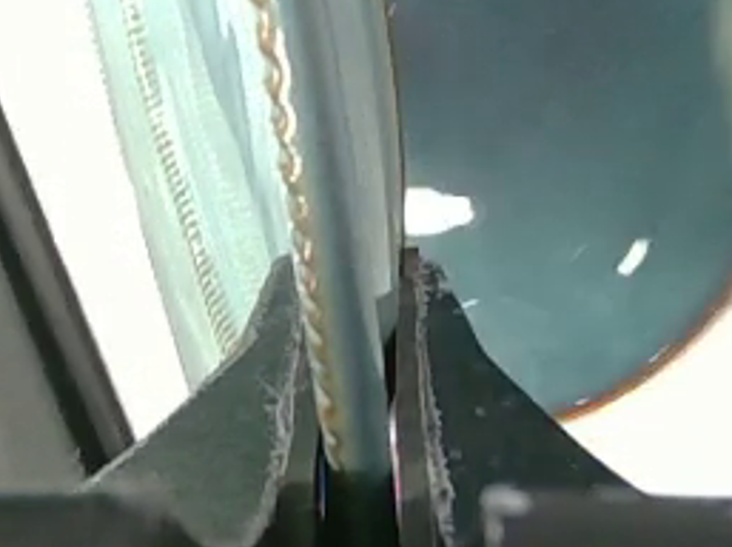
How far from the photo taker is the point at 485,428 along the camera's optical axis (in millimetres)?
91

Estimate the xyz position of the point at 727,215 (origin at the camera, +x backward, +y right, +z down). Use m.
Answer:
(-0.251, 0.082, -0.013)

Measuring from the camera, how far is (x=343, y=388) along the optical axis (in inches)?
3.97

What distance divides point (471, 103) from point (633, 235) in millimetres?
57

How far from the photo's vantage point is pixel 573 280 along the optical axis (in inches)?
11.15

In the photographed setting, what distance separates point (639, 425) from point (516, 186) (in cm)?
7.1

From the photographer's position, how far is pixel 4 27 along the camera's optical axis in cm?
41.3

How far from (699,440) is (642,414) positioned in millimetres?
16

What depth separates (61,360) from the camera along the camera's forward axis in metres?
0.441

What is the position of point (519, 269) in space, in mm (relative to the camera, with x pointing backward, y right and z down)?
(-294, 40, -2)

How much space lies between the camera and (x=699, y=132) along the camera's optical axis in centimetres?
25.9

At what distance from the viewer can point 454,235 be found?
1.007 feet

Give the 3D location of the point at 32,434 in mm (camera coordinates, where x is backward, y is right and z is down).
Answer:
(-451, -131, 62)

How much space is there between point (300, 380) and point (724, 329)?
0.664ft

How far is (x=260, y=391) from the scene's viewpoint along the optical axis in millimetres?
100

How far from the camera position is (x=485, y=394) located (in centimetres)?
9.9
